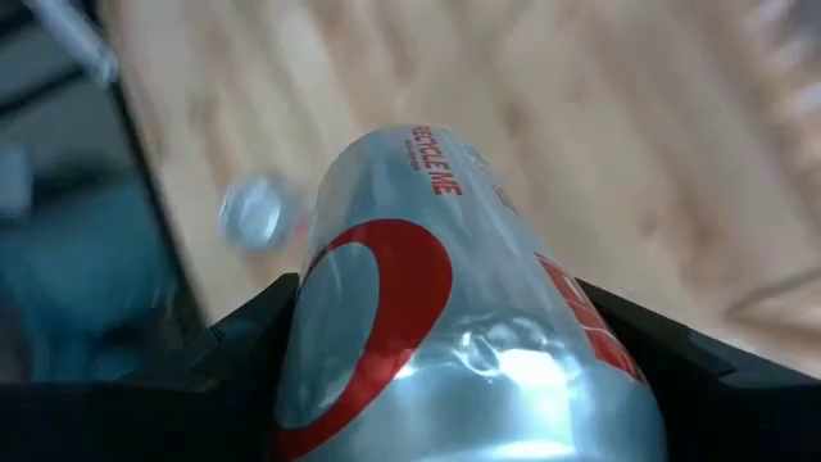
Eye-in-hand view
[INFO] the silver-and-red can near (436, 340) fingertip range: 4.8 cm
